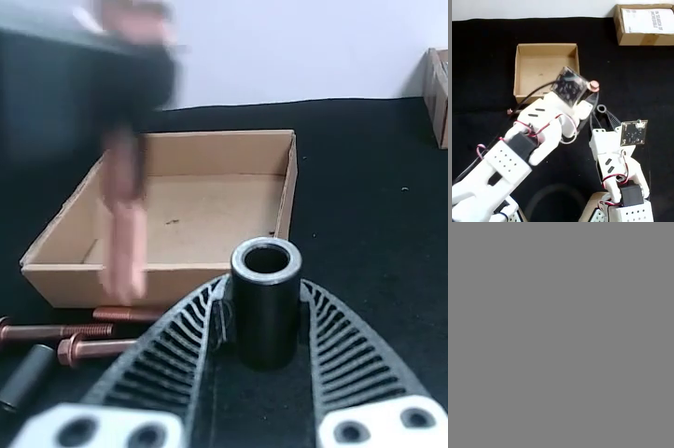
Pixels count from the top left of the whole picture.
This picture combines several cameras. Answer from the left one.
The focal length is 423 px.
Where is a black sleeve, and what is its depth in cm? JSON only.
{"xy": [265, 301], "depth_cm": 11.2}
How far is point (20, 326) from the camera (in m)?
0.268
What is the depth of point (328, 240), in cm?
31.2
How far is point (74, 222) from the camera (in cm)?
31.4
